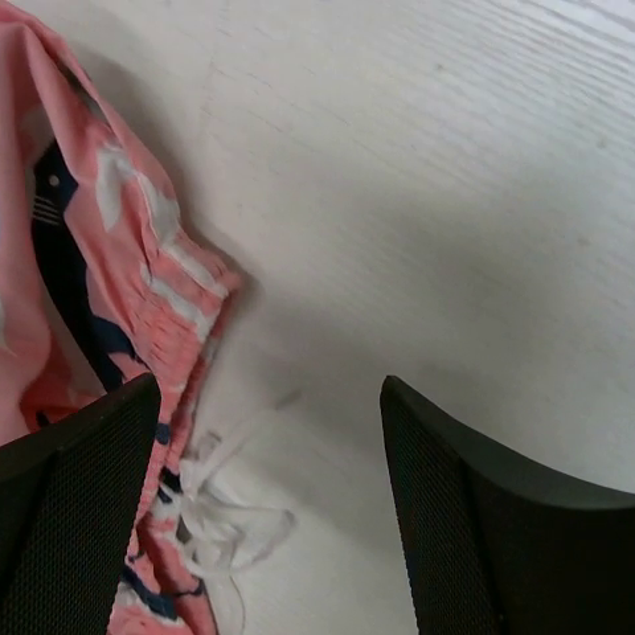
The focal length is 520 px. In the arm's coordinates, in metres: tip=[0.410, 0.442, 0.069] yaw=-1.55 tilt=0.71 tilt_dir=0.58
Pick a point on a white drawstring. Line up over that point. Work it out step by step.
White drawstring: at (232, 536)
Where the gripper would land: (326, 336)
Offset right in the image ≈ -0.046 m
Offset up in the image ≈ -0.108 m
Image right, in the arm's axes = (cos(yaw), sin(yaw)) = (cos(-1.55), sin(-1.55)) = (0.021, -1.000)
Image up, in the arm's axes = (-sin(yaw), cos(yaw)) = (1.000, 0.021)
Move = offset right × image right + offset up × image up = -0.046 × (0.021, -1.000) + (-0.108) × (1.000, 0.021) = (-0.109, 0.044) m
Target = tip + move = (0.410, 0.442) + (-0.109, 0.044) = (0.301, 0.486) m
Length of the move = √((-0.109)² + 0.044²) = 0.118 m
Already lined up (within 0.02 m)? 0.118 ≥ 0.02, so no
